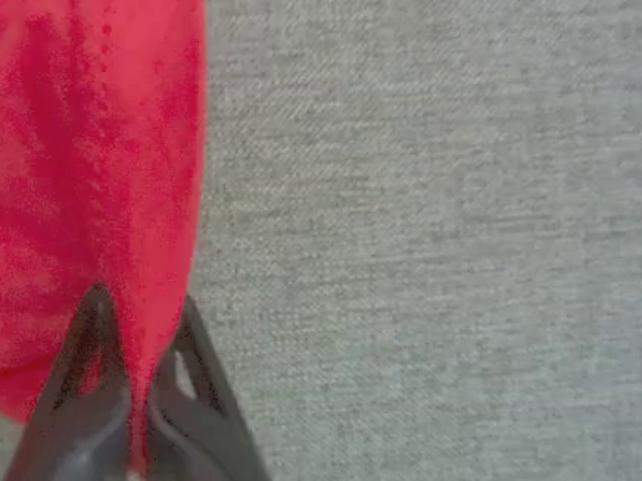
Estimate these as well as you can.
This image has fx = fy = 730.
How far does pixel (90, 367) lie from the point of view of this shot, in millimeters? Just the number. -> 90
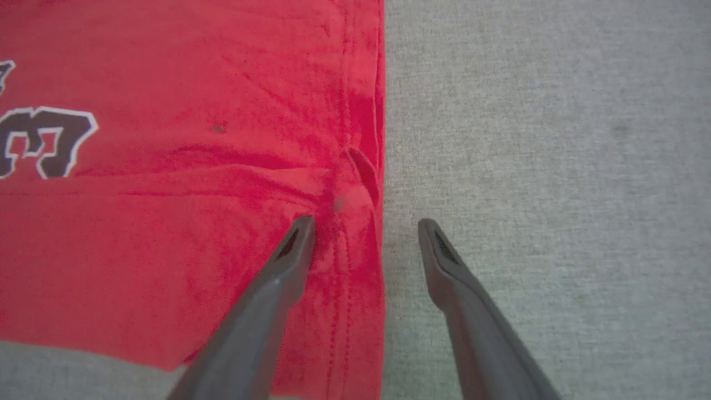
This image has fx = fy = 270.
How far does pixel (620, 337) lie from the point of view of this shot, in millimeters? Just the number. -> 98
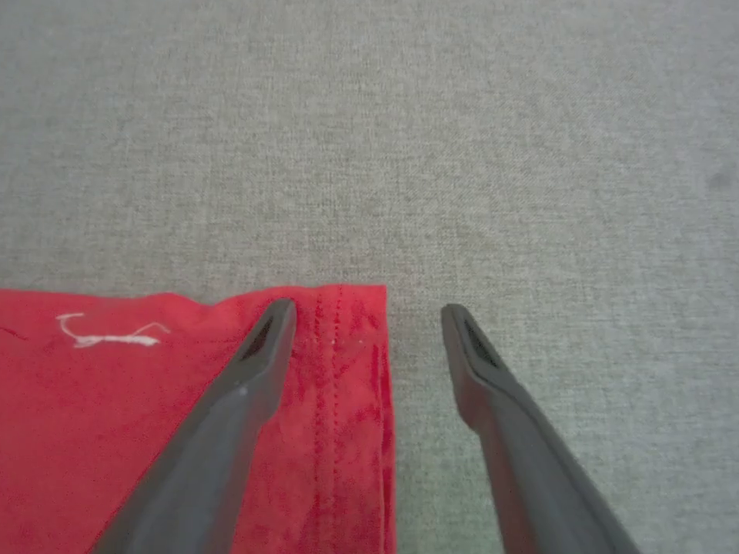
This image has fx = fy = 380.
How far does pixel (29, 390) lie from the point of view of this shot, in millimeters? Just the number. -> 103
